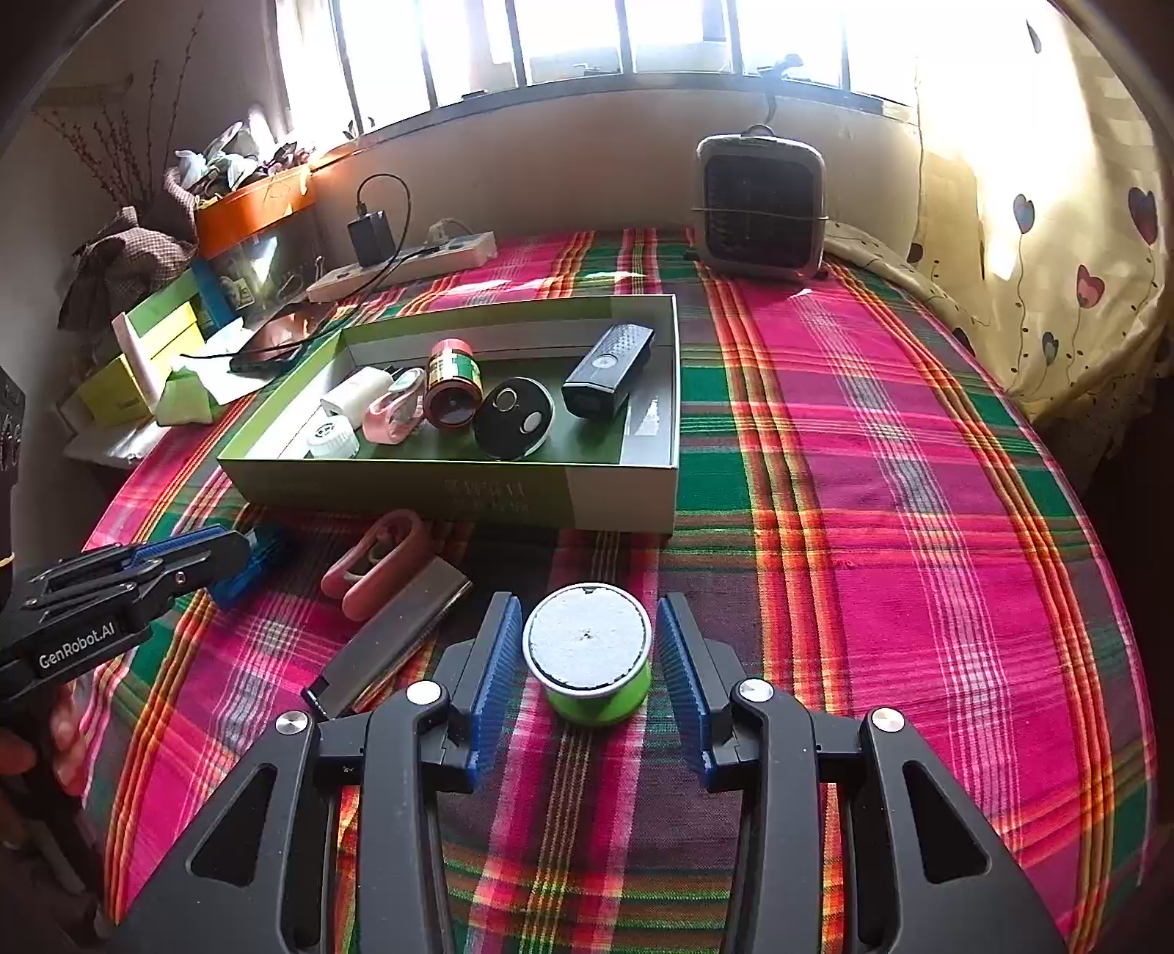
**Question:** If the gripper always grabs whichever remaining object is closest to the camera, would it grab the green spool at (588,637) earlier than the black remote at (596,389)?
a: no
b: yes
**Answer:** b

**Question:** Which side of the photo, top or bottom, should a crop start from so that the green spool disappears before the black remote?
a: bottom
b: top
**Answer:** a

